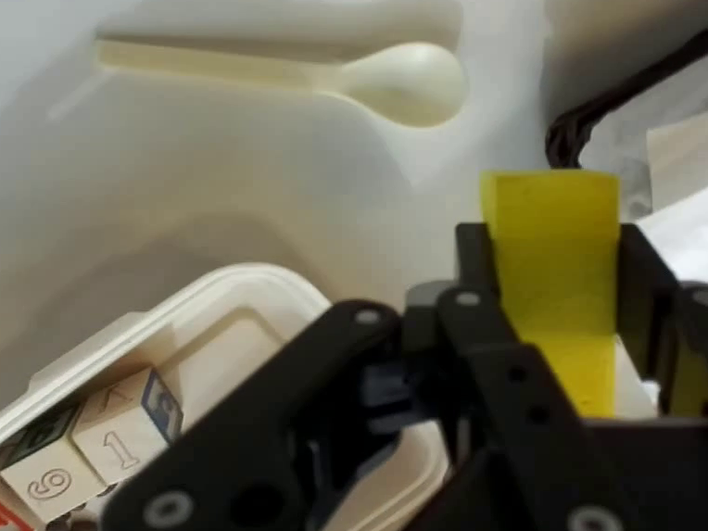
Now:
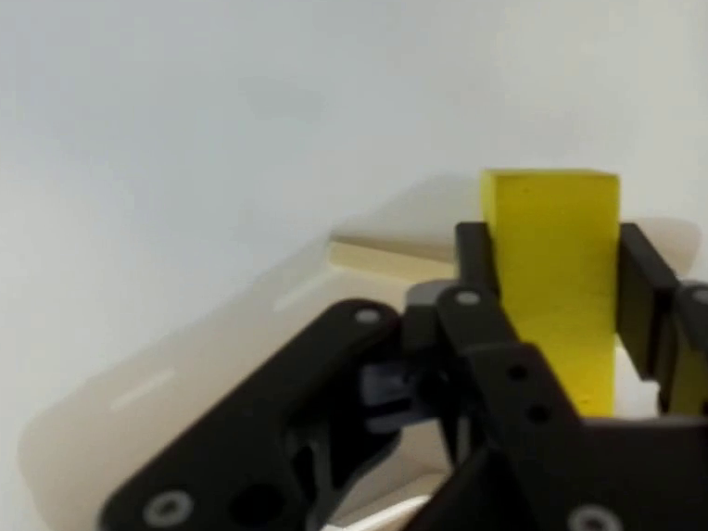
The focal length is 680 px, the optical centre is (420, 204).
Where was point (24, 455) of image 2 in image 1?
out of view
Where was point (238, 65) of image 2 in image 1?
out of view
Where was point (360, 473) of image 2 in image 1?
on the gripper
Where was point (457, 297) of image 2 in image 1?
on the gripper
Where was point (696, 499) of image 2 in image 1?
on the gripper
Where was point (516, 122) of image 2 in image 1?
out of view
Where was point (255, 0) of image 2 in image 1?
out of view
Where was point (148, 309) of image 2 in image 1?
out of view
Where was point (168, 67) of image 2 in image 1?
out of view
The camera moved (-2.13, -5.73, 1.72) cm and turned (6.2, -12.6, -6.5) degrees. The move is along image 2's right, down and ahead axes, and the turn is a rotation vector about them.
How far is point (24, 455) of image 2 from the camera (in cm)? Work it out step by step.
Match in image 1: out of view, so can't triangulate
Estimated depth: about 28.9 cm
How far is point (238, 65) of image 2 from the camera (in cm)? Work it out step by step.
Match in image 1: out of view, so can't triangulate
Estimated depth: about 24.6 cm
